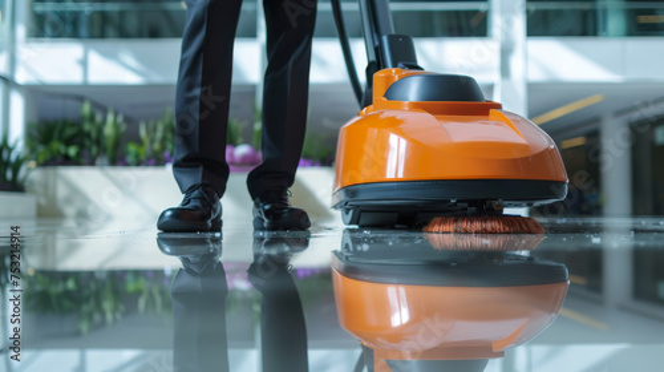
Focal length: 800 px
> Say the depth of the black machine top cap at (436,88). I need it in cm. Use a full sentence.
The black machine top cap at (436,88) lies at roughly 236 cm from the camera.
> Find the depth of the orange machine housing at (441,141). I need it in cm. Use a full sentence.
From the lens, the orange machine housing at (441,141) is about 218 cm away.
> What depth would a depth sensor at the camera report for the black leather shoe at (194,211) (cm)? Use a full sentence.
The distance from the camera to the black leather shoe at (194,211) comes out to 238 cm.
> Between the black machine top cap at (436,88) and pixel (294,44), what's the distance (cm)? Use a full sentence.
The segment joining the black machine top cap at (436,88) and pixel (294,44) has a length of 65 cm.
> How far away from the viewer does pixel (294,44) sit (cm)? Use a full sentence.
The range from the camera to pixel (294,44) is 279 cm.
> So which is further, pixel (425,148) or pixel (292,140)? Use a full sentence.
From the camera's viewpoint, the farther of pixel (425,148) and pixel (292,140) is pixel (292,140).
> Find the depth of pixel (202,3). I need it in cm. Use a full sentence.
Pixel (202,3) sits 246 cm from the camera.
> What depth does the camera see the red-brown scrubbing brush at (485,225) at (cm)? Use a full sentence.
Measured from the camera, the red-brown scrubbing brush at (485,225) is 217 cm away.
